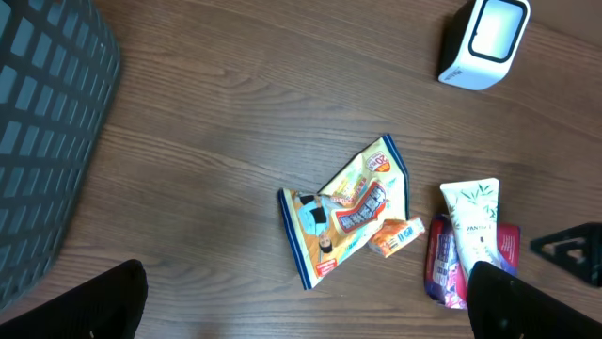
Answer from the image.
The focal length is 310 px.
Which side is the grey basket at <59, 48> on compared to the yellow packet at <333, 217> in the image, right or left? Left.
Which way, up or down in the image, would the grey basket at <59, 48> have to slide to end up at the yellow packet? Down.
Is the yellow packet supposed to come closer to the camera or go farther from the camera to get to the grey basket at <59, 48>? Closer.
